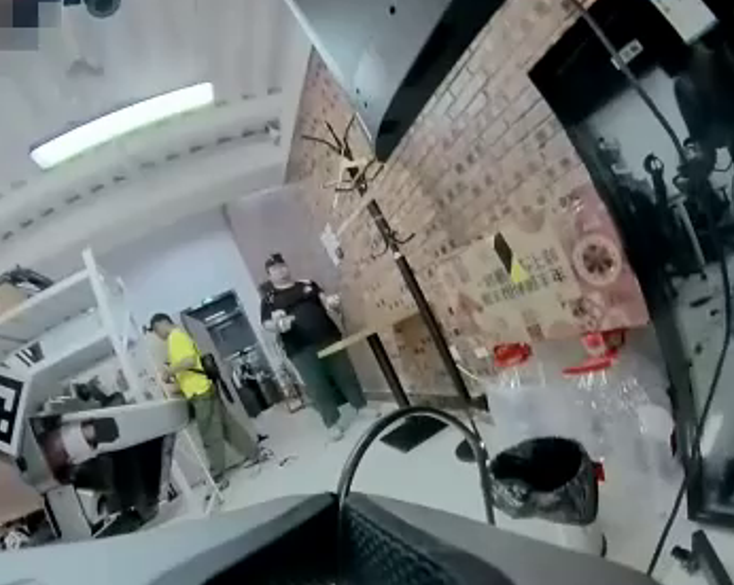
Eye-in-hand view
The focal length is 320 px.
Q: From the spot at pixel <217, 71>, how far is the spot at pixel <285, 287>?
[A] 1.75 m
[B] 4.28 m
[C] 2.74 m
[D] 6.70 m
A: A
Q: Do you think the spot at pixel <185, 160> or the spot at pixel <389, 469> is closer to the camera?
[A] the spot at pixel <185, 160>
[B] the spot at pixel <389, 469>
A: B
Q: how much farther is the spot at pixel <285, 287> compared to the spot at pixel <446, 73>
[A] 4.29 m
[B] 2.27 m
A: B
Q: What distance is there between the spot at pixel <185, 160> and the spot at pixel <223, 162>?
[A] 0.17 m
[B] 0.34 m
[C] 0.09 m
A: B
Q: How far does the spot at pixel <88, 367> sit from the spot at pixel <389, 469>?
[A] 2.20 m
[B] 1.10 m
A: A
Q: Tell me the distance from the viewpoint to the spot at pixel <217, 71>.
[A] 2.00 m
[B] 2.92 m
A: A
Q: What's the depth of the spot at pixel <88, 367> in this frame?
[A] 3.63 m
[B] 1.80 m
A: B
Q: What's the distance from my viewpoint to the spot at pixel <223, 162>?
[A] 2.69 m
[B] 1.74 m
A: A
